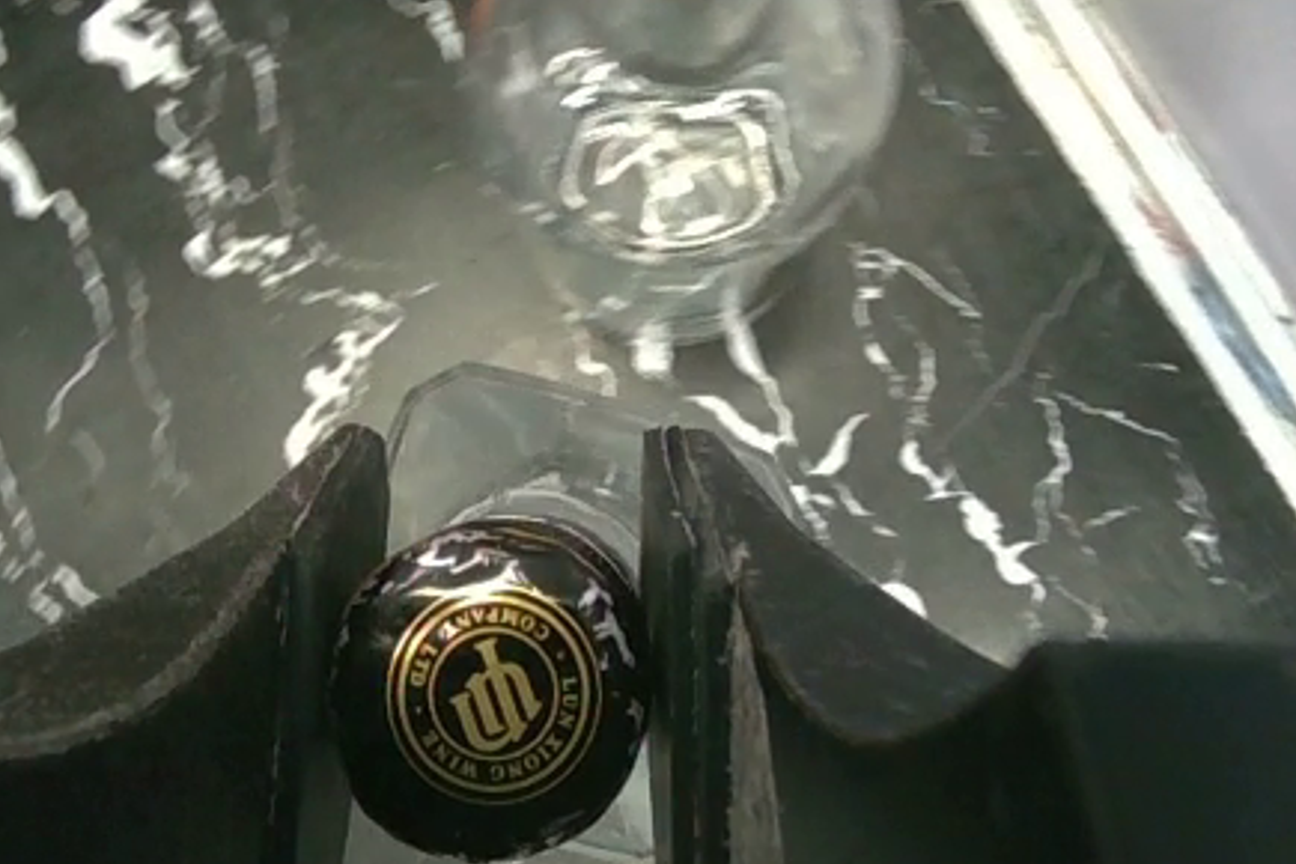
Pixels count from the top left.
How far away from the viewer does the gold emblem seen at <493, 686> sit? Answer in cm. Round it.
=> about 11 cm
